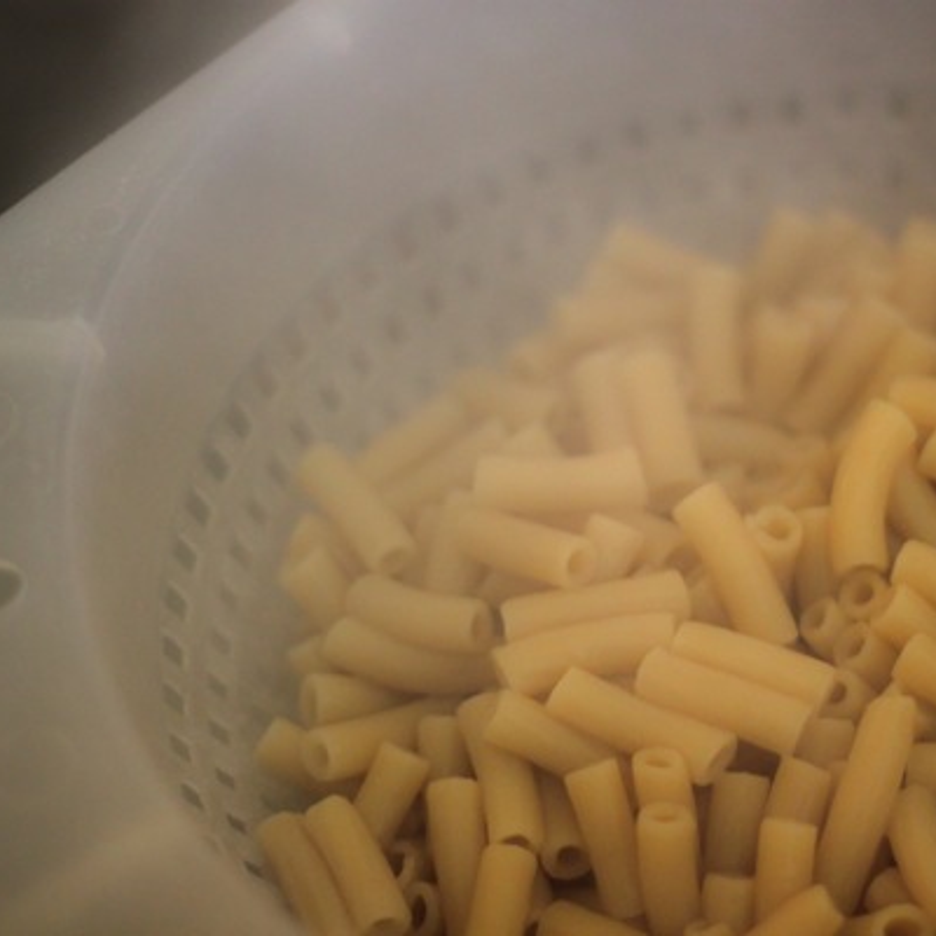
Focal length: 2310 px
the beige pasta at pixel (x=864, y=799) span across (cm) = 1.2
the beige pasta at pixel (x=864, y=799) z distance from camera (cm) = 45.6
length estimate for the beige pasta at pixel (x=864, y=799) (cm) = 4.2
